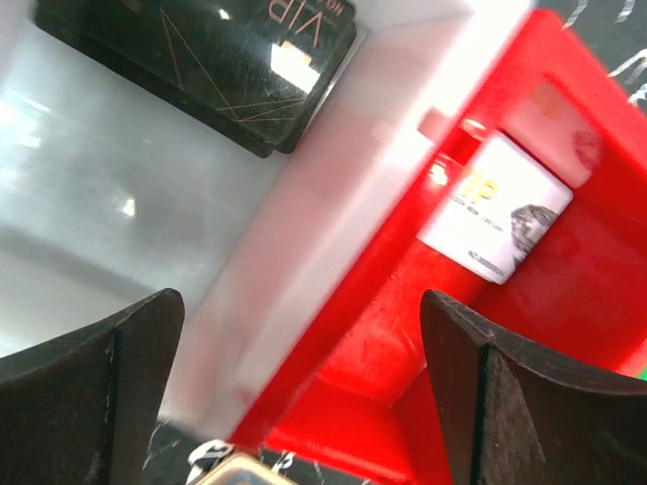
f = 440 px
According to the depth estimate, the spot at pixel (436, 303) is 13.0 cm from the camera.
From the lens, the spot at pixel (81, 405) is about 8.6 cm away.
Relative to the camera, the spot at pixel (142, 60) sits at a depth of 14.0 cm.
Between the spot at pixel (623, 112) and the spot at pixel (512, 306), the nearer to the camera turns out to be the spot at pixel (623, 112).
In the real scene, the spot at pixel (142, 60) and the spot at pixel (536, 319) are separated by 18.7 cm, point to point.
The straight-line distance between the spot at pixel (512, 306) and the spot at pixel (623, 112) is 11.4 cm.
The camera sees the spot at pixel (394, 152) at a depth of 10.5 cm.
